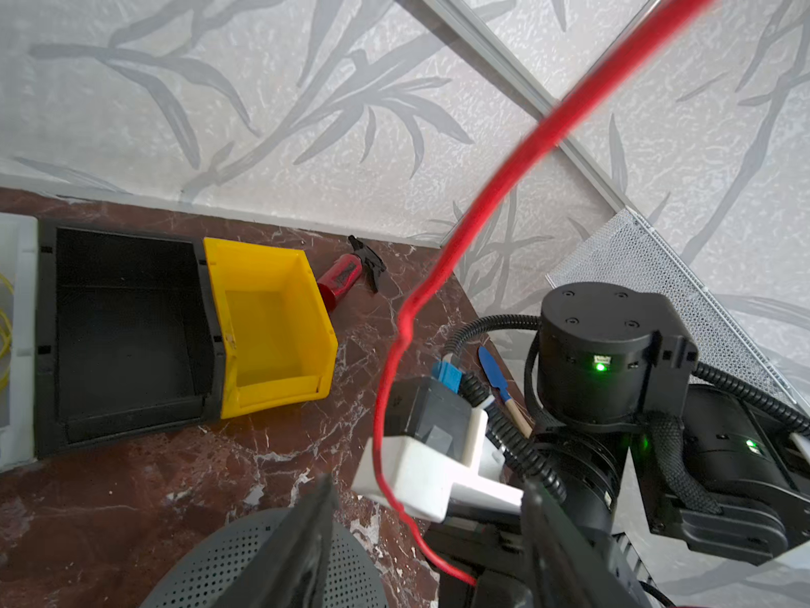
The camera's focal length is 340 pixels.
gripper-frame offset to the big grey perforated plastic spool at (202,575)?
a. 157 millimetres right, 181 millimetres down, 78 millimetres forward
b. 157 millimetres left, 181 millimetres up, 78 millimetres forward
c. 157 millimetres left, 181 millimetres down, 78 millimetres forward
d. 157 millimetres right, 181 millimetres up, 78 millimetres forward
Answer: c.
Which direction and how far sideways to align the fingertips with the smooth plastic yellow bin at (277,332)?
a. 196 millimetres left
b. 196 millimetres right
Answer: a.
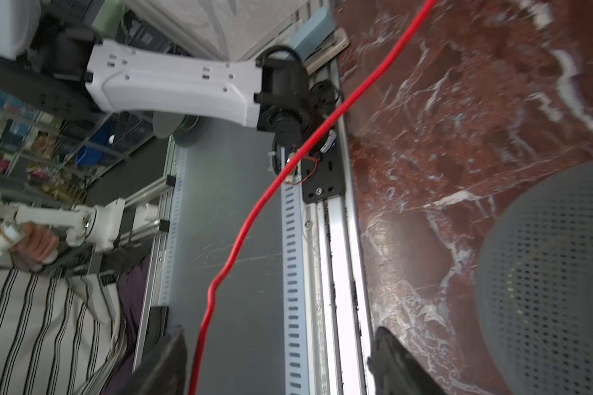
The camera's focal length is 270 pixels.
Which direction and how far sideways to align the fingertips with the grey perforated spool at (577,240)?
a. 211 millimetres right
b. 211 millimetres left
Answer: a.
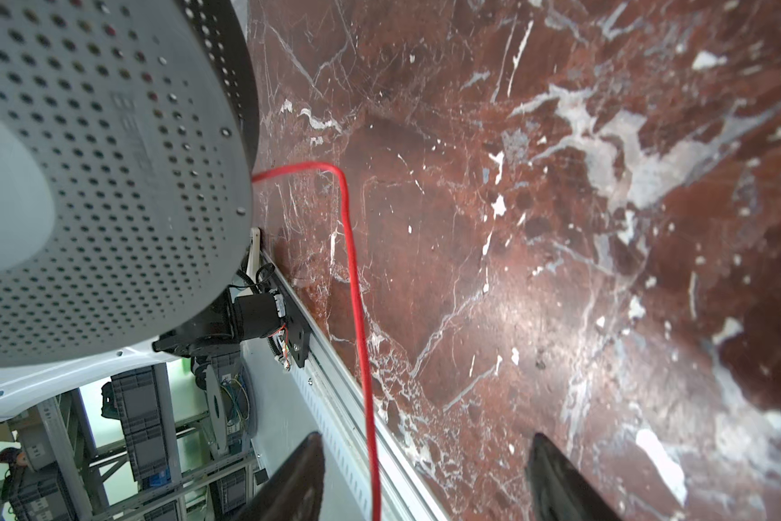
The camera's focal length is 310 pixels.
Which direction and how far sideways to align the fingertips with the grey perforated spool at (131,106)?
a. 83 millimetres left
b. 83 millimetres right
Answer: a.
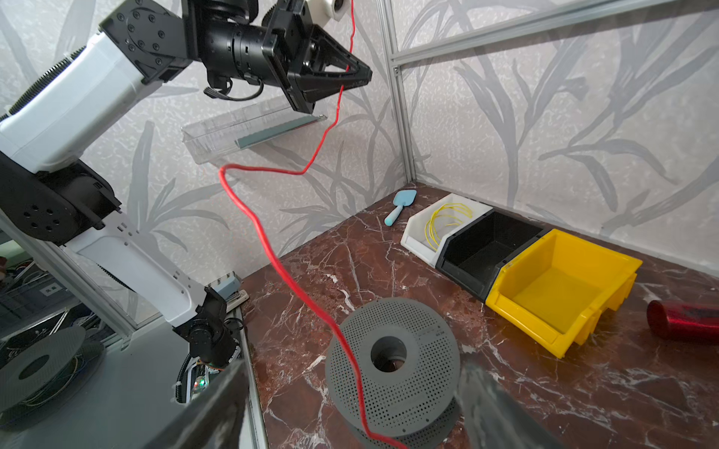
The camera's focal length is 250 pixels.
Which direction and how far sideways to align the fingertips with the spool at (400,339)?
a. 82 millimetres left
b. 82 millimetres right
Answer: b.
